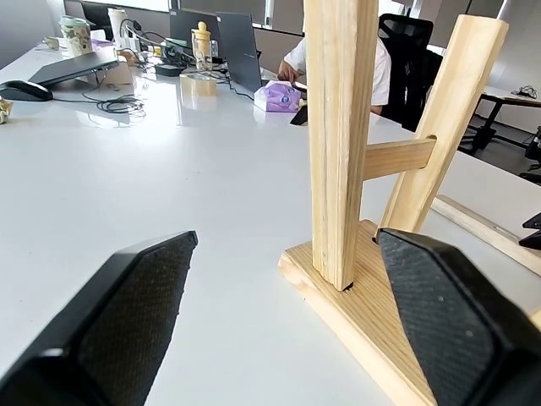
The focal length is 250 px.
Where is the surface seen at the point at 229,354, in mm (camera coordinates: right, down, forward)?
(-37, 102, 195)

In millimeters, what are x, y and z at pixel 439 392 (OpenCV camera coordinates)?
(39, 42, 62)

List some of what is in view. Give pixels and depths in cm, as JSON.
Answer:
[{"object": "standing leg", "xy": [339, 127], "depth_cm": 15.0}]

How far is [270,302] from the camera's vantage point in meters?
0.241

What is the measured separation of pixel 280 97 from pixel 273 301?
2.313ft

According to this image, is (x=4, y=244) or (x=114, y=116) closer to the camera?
(x=4, y=244)

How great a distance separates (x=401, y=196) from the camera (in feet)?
0.919

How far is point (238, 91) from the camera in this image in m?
0.997

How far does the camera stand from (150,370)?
0.067m

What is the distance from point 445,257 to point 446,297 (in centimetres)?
1.0

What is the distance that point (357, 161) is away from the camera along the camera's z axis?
0.162m

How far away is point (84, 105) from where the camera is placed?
63.3 centimetres

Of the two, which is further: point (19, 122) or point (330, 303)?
point (19, 122)

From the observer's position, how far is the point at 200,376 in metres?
0.180

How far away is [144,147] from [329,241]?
0.440 meters

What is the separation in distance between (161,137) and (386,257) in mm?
565

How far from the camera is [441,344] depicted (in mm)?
62

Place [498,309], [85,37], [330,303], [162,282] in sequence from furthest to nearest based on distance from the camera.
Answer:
[85,37] → [330,303] → [162,282] → [498,309]
